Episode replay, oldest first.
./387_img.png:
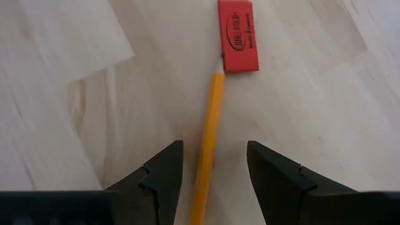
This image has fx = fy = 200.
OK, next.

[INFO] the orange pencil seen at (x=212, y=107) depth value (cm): 10.8
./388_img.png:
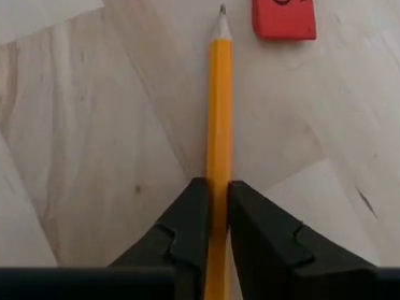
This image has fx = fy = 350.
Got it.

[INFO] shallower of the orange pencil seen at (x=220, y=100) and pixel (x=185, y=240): pixel (x=185, y=240)
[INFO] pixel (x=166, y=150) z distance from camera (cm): 10.5
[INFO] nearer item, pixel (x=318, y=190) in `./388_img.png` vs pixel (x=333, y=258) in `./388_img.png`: pixel (x=333, y=258) in `./388_img.png`
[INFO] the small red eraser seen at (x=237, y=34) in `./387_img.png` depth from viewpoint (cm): 11.5
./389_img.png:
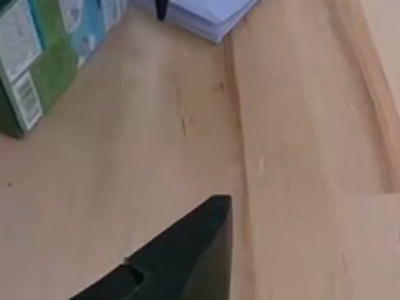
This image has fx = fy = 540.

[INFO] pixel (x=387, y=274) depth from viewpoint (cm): 23.8
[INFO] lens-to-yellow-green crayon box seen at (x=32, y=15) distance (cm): 25.3
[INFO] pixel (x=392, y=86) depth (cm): 31.0
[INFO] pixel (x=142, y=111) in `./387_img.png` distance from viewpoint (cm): 10.6
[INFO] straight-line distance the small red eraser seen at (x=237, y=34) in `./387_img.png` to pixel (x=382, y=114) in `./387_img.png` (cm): 9.7
